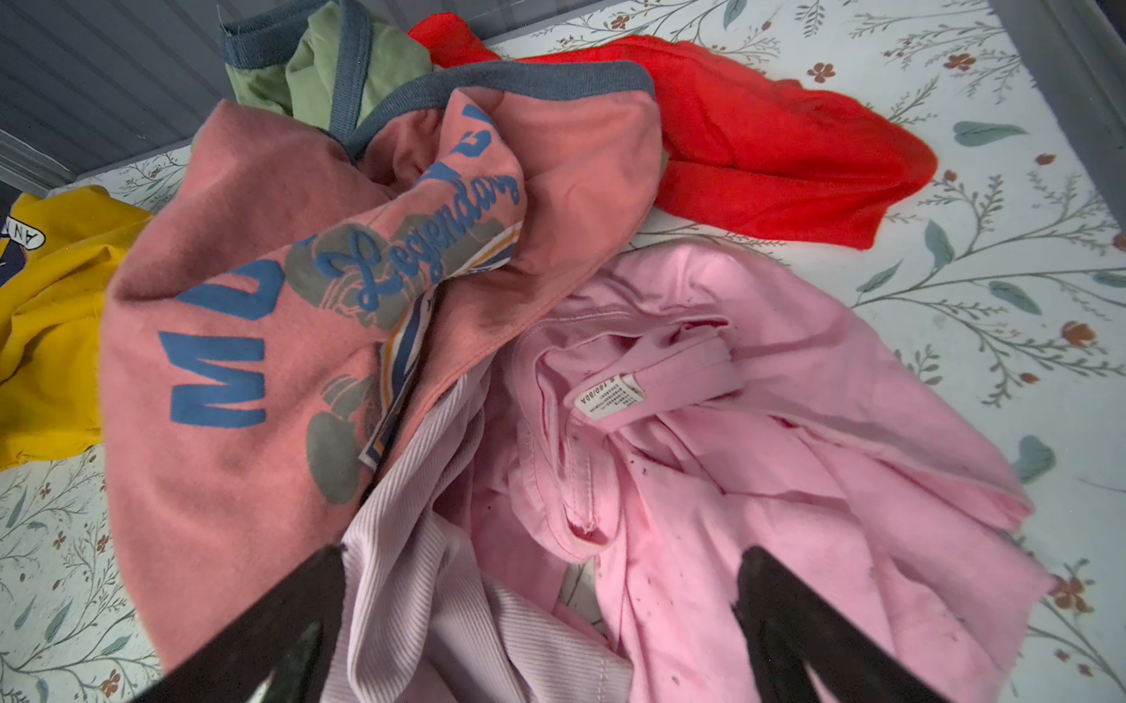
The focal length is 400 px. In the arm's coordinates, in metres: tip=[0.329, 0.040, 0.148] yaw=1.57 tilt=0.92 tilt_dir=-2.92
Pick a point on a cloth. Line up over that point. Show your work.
Cloth: pixel (772, 435)
Spot straight below the gripper: (604, 548)
Error right in the image ≈ 0.084 m
Error up in the image ≈ 0.045 m
Image right, in the arm's axes = (cos(yaw), sin(yaw)) = (cos(1.57), sin(1.57)) = (0.001, 1.000)
Image up, in the arm's axes = (-sin(yaw), cos(yaw)) = (-1.000, 0.001)
Move = error right × image right + error up × image up = 0.084 × (0.001, 1.000) + 0.045 × (-1.000, 0.001) = (-0.045, 0.084) m
New position = tip + move = (0.329, 0.040) + (-0.045, 0.084) = (0.284, 0.124) m
Distance to move = √((-0.045)² + 0.084²) = 0.095 m
Lined up to begin with (within 0.02 m)? 0.095 ≥ 0.02, so no
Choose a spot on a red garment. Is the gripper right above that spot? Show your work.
Red garment: pixel (787, 162)
Spot straight below the gripper: (604, 548)
Error right in the image ≈ 0.123 m
Error up in the image ≈ 0.190 m
Image right, in the arm's axes = (cos(yaw), sin(yaw)) = (cos(1.57), sin(1.57)) = (0.001, 1.000)
Image up, in the arm's axes = (-sin(yaw), cos(yaw)) = (-1.000, 0.001)
Move = error right × image right + error up × image up = 0.123 × (0.001, 1.000) + 0.190 × (-1.000, 0.001) = (-0.190, 0.123) m
New position = tip + move = (0.329, 0.040) + (-0.190, 0.123) = (0.139, 0.163) m
Distance to move = √((-0.190)² + 0.123²) = 0.226 m
Lined up (within 0.02 m)? 0.226 ≥ 0.02, so no
